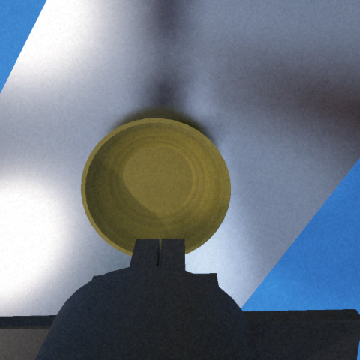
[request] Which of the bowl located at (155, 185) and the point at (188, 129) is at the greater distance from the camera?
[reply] the bowl located at (155, 185)
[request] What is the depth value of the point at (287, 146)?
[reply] around 29.1 centimetres
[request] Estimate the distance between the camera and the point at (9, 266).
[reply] around 31.4 centimetres
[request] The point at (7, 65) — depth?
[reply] around 26.8 centimetres
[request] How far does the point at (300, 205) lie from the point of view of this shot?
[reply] around 30.6 centimetres
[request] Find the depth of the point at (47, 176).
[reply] around 29.2 centimetres
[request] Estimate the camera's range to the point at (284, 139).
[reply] around 28.9 centimetres
